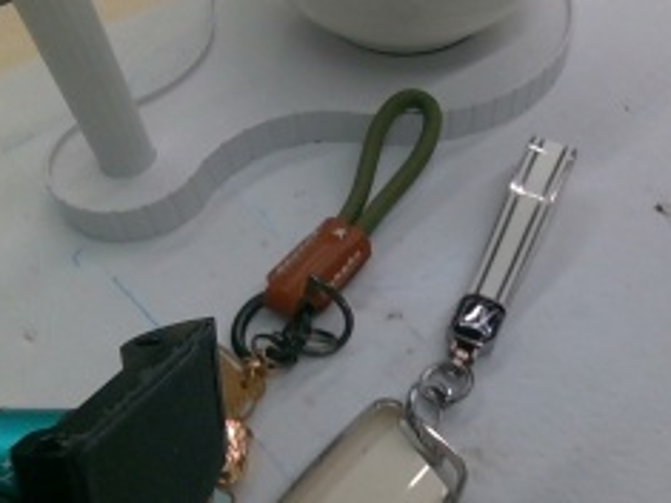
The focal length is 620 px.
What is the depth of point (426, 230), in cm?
23.0
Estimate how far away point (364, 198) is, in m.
0.224
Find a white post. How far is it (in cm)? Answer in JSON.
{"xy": [95, 101], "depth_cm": 19.8}
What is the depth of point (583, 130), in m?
0.261
